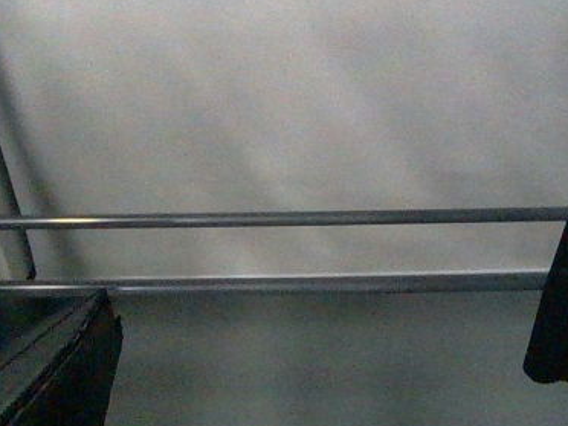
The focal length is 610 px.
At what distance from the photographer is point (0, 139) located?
1.672m

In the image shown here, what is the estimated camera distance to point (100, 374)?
97 mm

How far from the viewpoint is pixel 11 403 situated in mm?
76

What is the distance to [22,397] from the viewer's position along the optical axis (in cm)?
7.7

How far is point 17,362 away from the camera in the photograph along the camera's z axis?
81mm

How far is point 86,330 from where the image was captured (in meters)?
0.089

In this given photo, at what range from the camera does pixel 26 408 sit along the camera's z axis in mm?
76
